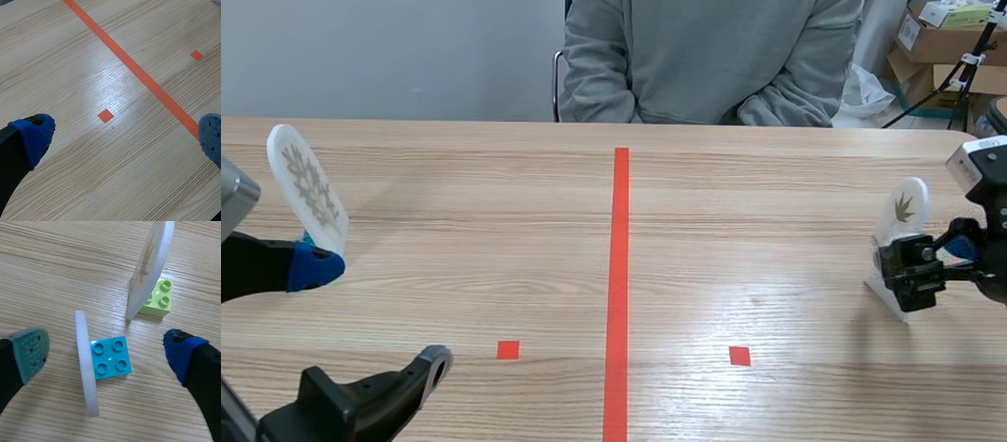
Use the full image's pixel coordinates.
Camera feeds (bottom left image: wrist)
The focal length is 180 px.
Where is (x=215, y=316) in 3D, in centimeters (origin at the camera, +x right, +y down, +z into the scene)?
(11.9, -1.7, 19.5)

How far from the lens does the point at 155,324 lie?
0.619 ft

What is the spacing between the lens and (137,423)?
0.17 metres

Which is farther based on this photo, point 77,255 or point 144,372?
point 77,255

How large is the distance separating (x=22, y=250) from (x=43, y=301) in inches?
2.58

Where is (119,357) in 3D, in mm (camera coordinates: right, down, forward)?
(7, 22, 151)

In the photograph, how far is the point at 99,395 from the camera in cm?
17.0

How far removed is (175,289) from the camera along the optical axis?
19.9 cm

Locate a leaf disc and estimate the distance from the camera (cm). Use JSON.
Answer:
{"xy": [150, 266], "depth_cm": 11.4}

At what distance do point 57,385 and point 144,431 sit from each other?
0.297ft

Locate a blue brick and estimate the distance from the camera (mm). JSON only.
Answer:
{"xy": [111, 357], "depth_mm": 151}

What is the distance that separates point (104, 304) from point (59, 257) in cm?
7.4

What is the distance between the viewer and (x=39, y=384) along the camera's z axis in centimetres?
16.9

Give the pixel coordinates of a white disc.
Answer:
[86, 364]

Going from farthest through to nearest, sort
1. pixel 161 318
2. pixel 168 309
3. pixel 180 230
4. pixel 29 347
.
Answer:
pixel 180 230 > pixel 161 318 > pixel 168 309 > pixel 29 347

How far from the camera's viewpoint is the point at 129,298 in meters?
0.17

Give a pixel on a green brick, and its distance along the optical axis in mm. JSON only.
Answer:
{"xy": [159, 299], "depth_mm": 171}

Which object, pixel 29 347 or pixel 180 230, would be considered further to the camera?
pixel 180 230

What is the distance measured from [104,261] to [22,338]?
137 mm

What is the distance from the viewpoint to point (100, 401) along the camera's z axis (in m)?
0.17

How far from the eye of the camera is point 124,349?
15.2 centimetres
